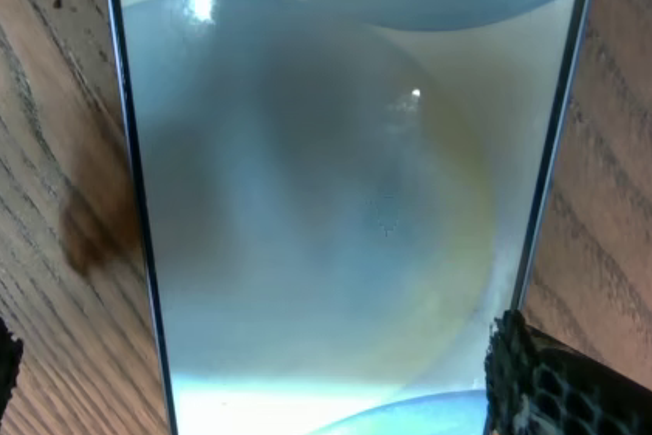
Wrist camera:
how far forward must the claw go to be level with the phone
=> Approximately 1.0 centimeters
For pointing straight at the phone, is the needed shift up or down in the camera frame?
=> Up
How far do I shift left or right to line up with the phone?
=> 1.7 centimeters right
